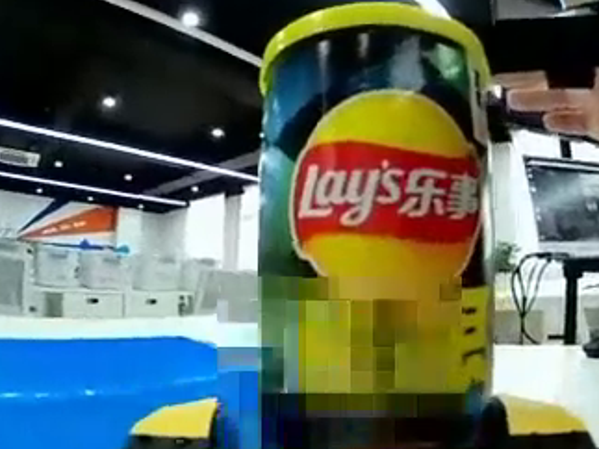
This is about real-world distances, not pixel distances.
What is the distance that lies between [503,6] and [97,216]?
707.5cm

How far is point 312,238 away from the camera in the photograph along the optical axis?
0.081 m

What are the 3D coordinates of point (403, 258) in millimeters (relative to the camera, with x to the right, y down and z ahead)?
(21, 7, 76)

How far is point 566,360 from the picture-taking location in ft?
1.477

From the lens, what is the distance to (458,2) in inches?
96.58

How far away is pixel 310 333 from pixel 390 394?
0.068 ft

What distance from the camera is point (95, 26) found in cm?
283.5

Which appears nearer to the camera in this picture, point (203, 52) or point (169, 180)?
point (203, 52)

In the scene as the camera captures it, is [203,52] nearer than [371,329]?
No

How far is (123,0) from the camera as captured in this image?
2.278 meters

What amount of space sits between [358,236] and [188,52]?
384.3cm

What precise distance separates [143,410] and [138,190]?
6629 mm

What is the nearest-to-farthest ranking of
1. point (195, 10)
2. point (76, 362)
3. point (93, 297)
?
1. point (76, 362)
2. point (93, 297)
3. point (195, 10)

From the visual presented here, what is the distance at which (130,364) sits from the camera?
343 mm

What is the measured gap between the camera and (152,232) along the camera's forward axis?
6.255 metres

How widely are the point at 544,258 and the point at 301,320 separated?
2.566 feet

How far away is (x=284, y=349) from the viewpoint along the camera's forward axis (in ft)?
0.266

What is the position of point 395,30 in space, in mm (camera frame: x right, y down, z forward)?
(21, -44, 79)

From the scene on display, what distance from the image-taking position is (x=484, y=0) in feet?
7.759

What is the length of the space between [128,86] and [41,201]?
4.424 metres

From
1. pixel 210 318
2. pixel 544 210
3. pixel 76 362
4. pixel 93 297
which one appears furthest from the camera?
pixel 93 297

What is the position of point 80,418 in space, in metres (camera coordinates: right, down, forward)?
(-0.125, 0.105, 0.172)

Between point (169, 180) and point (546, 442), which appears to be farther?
point (169, 180)
